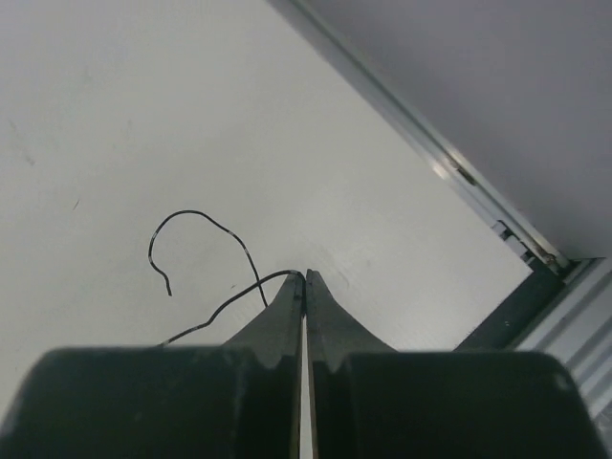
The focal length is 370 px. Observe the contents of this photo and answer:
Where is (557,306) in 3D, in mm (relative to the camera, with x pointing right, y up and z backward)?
(238, -68, -351)

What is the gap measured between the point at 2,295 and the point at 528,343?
0.496m

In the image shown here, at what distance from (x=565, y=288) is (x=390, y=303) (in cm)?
17.5

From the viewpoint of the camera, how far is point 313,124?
371mm

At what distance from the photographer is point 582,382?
0.338 meters

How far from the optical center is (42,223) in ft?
1.174

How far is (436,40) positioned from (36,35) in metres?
0.401

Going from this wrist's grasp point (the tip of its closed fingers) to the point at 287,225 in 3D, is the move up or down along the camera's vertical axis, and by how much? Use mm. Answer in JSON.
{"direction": "up", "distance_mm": 27}

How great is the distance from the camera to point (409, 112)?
39.6cm

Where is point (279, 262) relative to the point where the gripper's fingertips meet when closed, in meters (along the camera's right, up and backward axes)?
(-0.025, -0.009, -0.204)

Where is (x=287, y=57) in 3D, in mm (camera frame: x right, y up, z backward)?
(-20, 181, -381)

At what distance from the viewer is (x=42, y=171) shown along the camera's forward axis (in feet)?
1.197

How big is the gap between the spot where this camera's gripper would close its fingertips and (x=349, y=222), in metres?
0.215

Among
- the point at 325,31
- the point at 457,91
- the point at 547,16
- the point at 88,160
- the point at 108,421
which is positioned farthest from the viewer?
the point at 325,31

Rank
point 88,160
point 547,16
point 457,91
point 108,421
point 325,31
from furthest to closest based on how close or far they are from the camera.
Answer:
1. point 325,31
2. point 88,160
3. point 457,91
4. point 547,16
5. point 108,421

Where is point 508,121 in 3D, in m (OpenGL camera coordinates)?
(0.174, 0.098, -0.321)

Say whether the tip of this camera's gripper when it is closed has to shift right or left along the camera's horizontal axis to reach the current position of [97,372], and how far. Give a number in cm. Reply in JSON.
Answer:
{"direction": "left", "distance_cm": 1.7}

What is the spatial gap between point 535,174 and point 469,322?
15.0 cm

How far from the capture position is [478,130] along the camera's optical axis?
1.174ft

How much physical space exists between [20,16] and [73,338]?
34.0 cm

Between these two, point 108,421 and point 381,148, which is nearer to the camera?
point 108,421

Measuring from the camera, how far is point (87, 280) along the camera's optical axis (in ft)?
1.150

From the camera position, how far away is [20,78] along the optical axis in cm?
37.9

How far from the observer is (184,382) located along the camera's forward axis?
0.032 m

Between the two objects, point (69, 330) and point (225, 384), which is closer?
point (225, 384)

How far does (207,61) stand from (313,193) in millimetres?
177

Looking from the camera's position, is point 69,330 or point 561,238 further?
point 561,238
